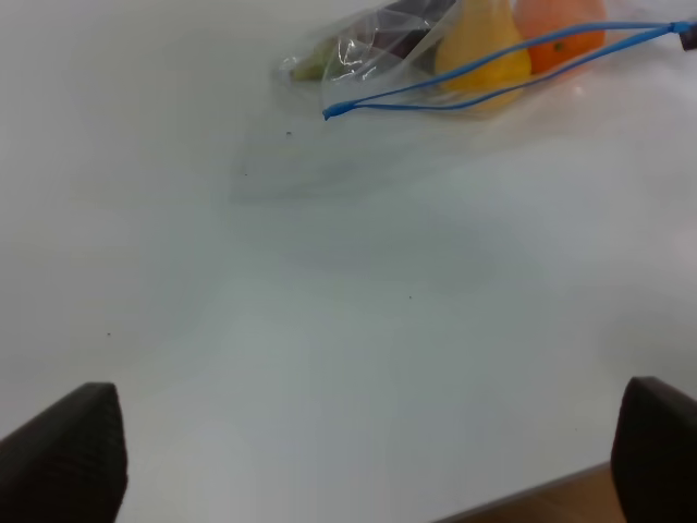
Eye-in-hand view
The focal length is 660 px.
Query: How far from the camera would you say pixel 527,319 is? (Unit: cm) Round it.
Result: 43 cm
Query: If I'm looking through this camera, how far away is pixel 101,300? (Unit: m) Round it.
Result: 0.41 m
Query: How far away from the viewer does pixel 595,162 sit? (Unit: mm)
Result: 514 mm
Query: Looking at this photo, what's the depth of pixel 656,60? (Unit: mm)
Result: 591 mm
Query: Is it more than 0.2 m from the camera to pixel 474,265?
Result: yes
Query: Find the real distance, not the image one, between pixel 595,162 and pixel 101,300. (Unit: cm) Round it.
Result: 37 cm
